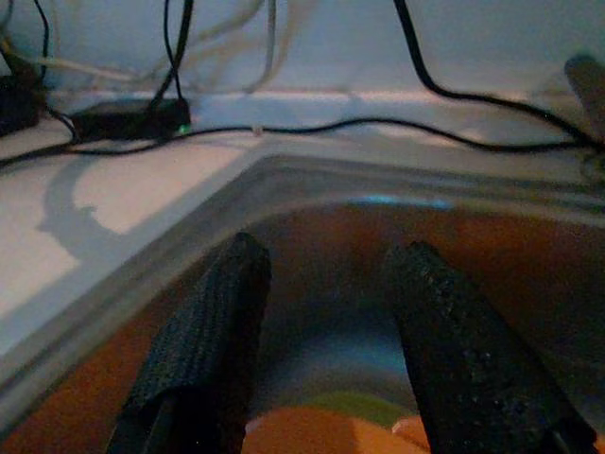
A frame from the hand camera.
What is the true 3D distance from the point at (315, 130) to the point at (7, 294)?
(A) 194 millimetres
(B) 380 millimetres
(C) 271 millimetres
C
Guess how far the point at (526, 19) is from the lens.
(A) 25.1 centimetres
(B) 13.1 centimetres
A
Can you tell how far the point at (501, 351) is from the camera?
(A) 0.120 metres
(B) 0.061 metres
B
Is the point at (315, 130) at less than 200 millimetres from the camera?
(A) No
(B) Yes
A
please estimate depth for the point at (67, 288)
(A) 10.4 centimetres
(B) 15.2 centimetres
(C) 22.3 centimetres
C
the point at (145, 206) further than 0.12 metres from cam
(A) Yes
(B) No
A
